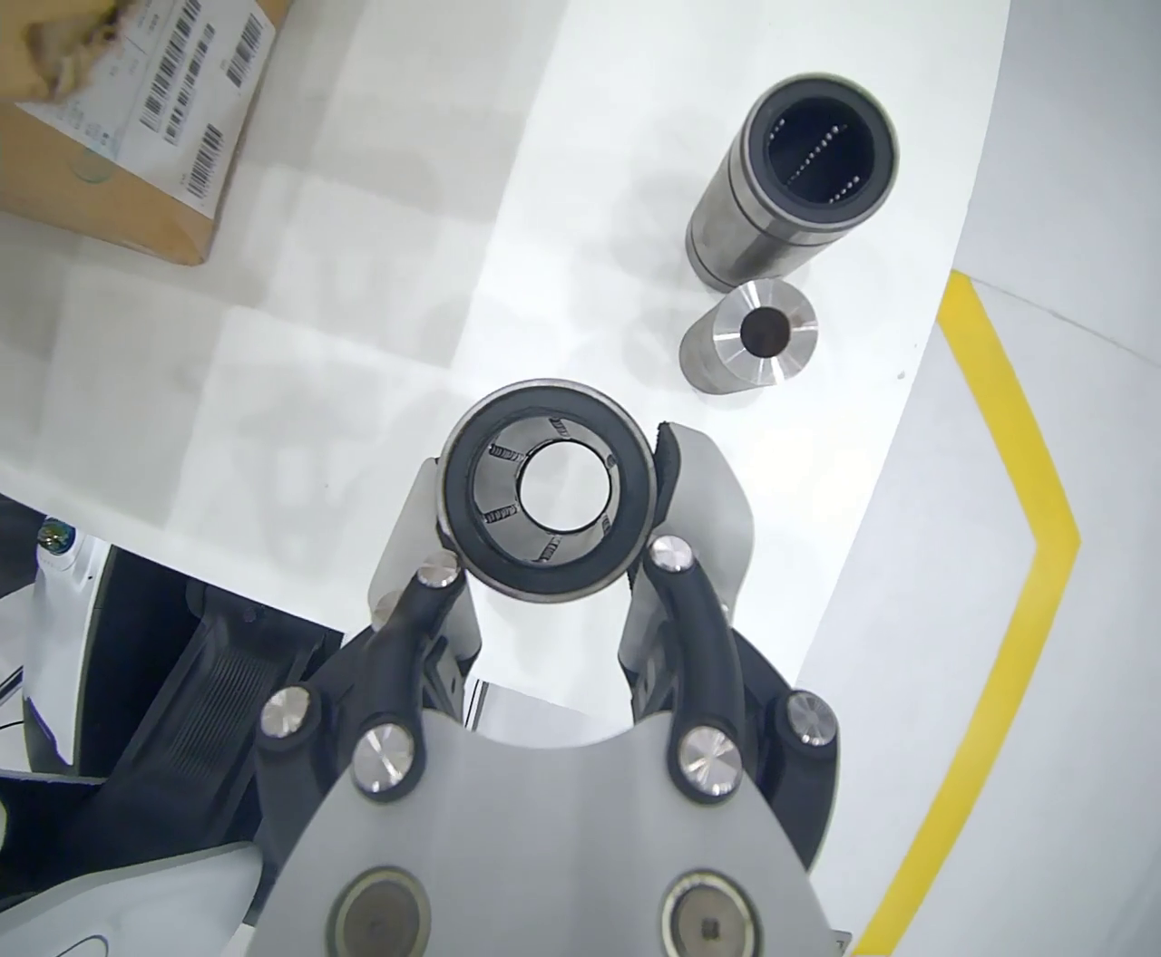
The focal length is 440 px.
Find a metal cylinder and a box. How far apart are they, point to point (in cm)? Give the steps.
Metal cylinder: at (759, 337), depth ≈ 15.2 cm
Box: at (131, 160), depth ≈ 15.3 cm
Difference across the image ≈ 24.9 cm
Depth difference = 15.3 - 15.2 = 0.1 cm
Total distance = sqrt(difference across the image^2 + depth difference^2) = sqrt(24.9^2 + 0.1^2) = 24.9 cm
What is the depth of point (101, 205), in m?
0.15
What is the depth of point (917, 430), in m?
0.75
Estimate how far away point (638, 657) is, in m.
0.09
